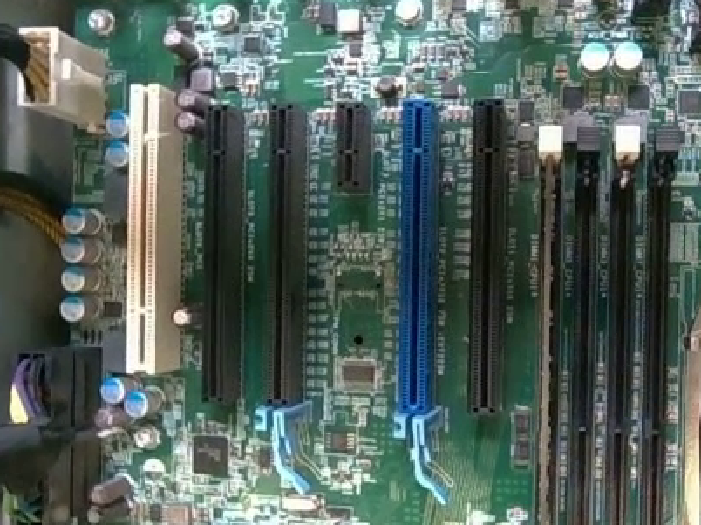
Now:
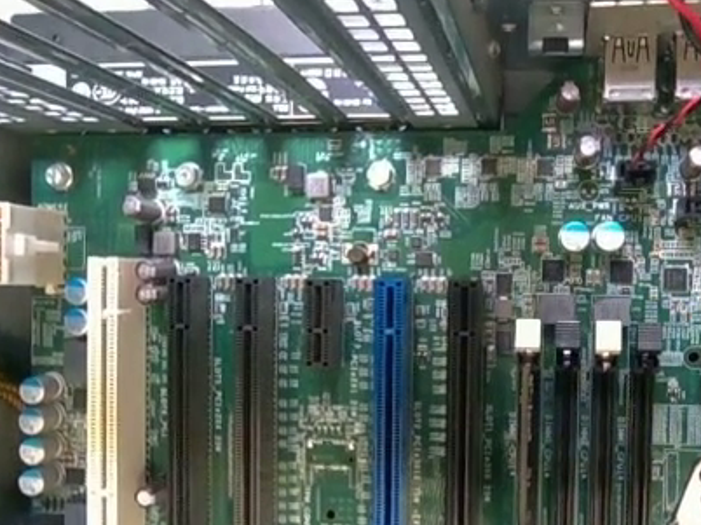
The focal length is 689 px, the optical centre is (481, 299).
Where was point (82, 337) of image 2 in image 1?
[123, 166]
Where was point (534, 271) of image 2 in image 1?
[555, 98]
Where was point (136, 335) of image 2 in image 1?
[175, 160]
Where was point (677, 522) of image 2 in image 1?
[693, 335]
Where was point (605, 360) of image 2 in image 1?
[625, 168]
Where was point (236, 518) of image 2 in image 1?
[267, 341]
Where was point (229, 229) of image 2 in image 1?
[263, 67]
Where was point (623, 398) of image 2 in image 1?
[641, 218]
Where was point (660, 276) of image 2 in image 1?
[675, 100]
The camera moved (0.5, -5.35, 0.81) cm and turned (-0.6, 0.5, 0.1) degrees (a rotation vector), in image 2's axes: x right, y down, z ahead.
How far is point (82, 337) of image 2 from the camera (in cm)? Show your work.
Same point in image 1: (123, 166)
Lens distortion: small
With the camera's turn undone = (123, 166) rotated by (0.6, -0.5, -0.1) degrees = (114, 159)
Disparity in y = 159 − 337 = -178 px
Pixels from centre = 159 − 299 = -140 px
Depth = (focal length × move down − pixels from centre × move ahead) / disparity = (689 × (-5.35) − (-140) × 0.81) / (-178) = (-3686.15 − (-113.4)) / (-178) = -3572.75 / (-178) = 20.1 cm
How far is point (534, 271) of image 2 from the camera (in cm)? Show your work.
Same point in image 1: (555, 98)
Lens distortion: small
With the camera's turn undone = (555, 98) rotated by (0.6, -0.5, -0.1) degrees = (549, 90)
Disparity in y = 90 − 271 = -181 px
Pixels from centre = 90 − 299 = -209 px
Depth = (focal length × move down − pixels from centre × move ahead) / disparity = (689 × (-5.35) − (-209) × 0.81) / (-181) = (-3686.15 − (-169.29)) / (-181) = -3516.86 / (-181) = 19.4 cm
